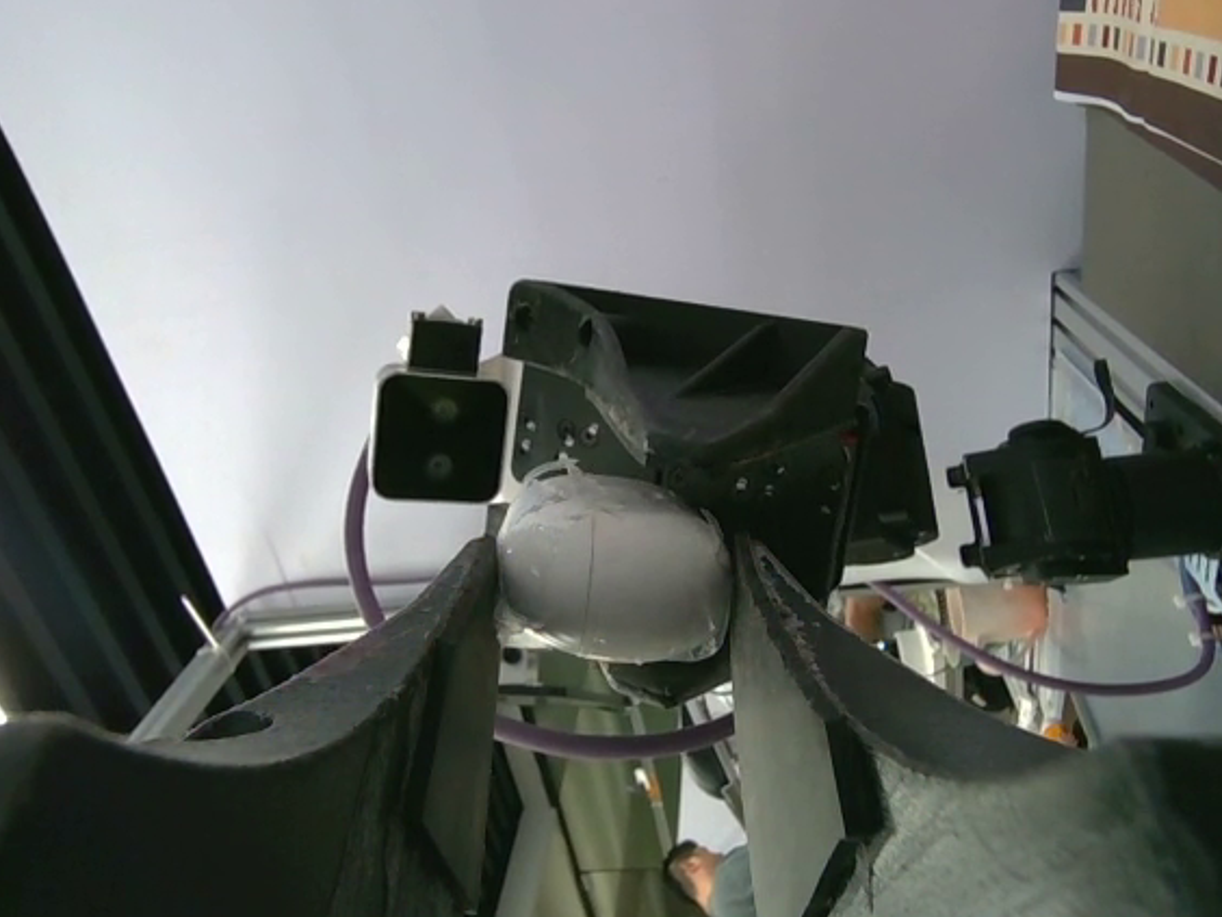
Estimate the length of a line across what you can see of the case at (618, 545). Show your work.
Physical size ≈ 3.0 cm
Endpoints: (600, 659), (630, 479)
Apparent size = √((630 − 600)² + (659 − 479)²) = 182 px
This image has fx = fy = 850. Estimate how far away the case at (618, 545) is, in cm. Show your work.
Distance = focal length × physical size / apparent size = 850 × 3.0 / 182 = 14.0 cm
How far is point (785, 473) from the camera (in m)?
0.209
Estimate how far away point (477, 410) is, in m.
0.277
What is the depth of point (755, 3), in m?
0.662
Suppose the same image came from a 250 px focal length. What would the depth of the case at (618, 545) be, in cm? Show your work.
Distance = focal length × physical size / apparent size = 250 × 3.0 / 182 = 4.1 cm
